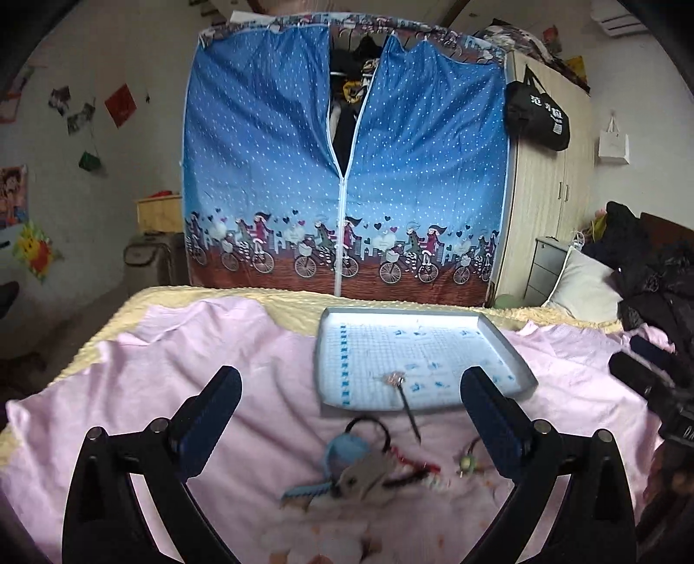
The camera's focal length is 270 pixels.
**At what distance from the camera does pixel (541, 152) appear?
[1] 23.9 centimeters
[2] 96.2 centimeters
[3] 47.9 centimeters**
[2] 96.2 centimeters

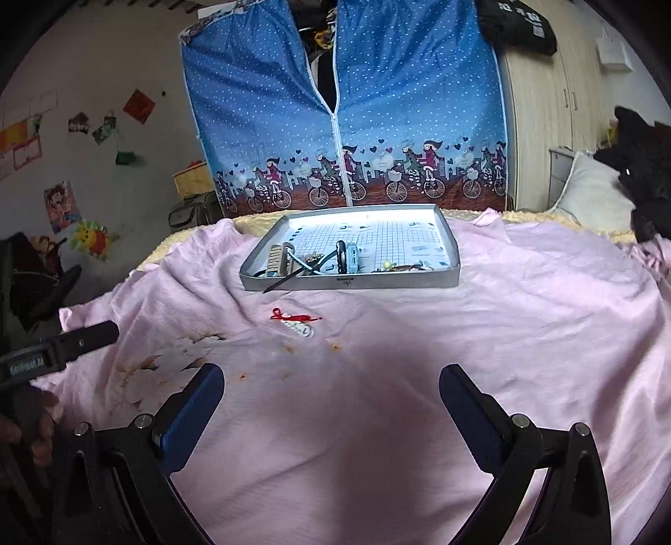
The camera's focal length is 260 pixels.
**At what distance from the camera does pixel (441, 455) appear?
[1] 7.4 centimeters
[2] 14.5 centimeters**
[2] 14.5 centimeters

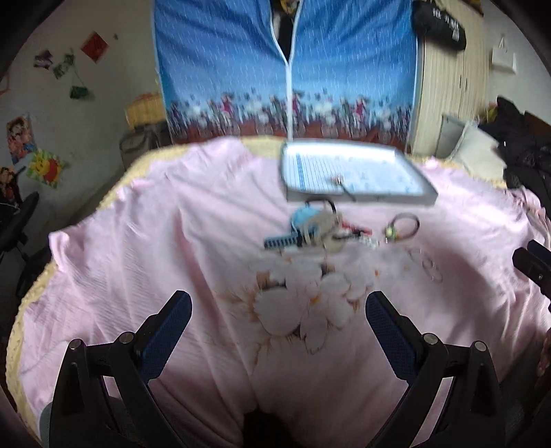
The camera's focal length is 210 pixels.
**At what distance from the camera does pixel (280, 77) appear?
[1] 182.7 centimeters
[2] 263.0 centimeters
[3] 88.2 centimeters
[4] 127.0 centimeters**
[3] 88.2 centimeters

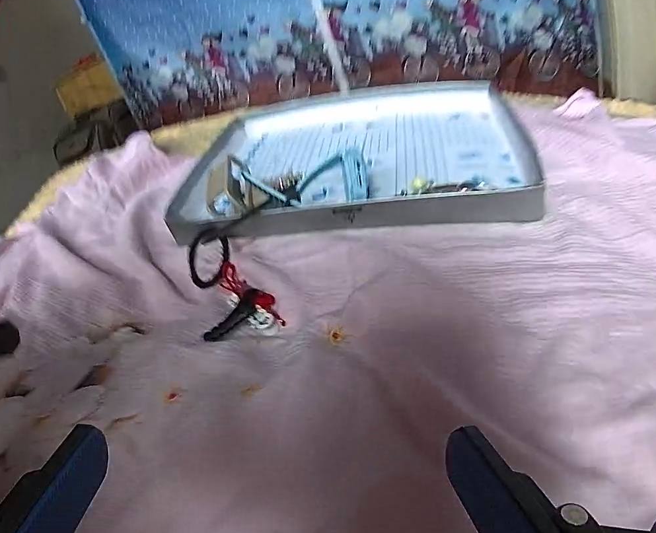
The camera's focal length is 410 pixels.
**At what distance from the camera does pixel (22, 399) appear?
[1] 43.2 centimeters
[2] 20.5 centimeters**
[2] 20.5 centimeters

